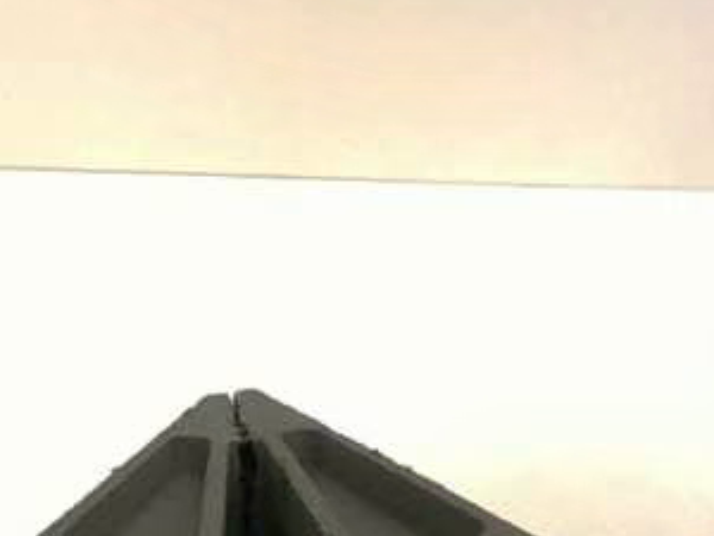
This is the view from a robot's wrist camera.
Between the spot at (x=177, y=25) and the spot at (x=577, y=72), the one closer to the camera is the spot at (x=177, y=25).
The spot at (x=710, y=46) lies at a distance from the spot at (x=324, y=365) of about 363 millimetres.
The real-world distance between the spot at (x=531, y=289) and the spot at (x=577, y=72) is approximately 151 millimetres.
In this photo, of the spot at (x=15, y=494) and the spot at (x=710, y=46), the one closer to the camera is the spot at (x=15, y=494).
In this image, the depth of the spot at (x=531, y=289) is roughly 727 millimetres.
The estimated depth of the spot at (x=324, y=365) from the camera is 616 millimetres.
The camera is separated from the spot at (x=520, y=20) by 688 millimetres.
